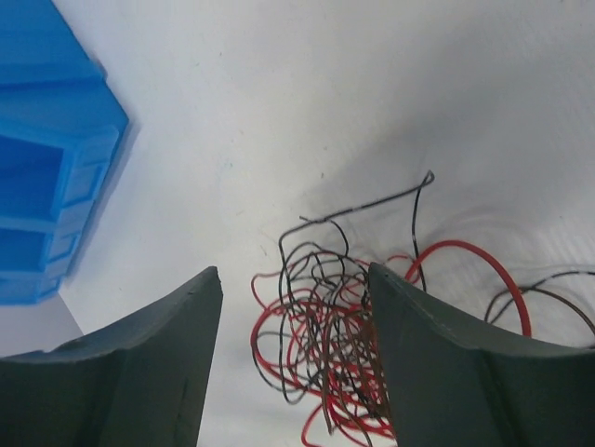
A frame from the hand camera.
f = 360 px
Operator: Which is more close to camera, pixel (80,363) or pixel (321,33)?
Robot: pixel (80,363)
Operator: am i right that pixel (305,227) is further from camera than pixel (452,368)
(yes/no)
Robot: yes
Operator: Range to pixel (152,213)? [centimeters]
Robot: 35.6 cm
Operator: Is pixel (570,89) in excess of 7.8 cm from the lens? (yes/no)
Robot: yes
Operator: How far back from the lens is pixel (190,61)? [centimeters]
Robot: 24.8 cm
